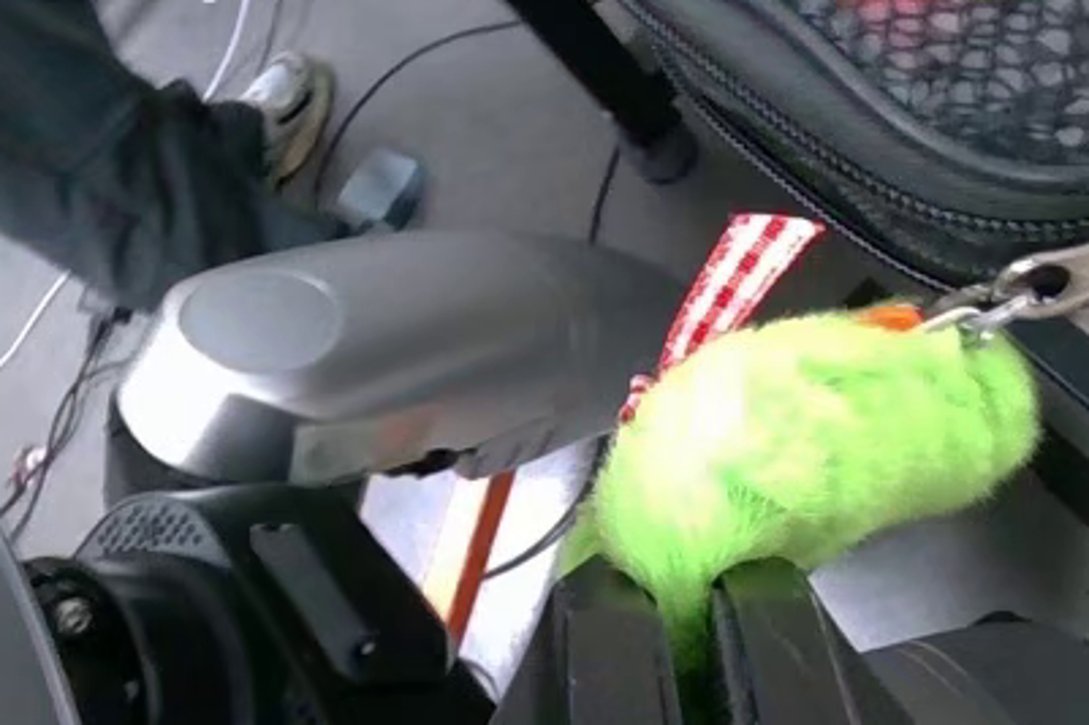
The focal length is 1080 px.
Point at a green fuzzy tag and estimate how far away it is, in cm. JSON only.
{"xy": [818, 441], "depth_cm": 8.4}
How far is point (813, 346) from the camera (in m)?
0.09
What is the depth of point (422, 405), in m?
0.38
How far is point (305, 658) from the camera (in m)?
0.23
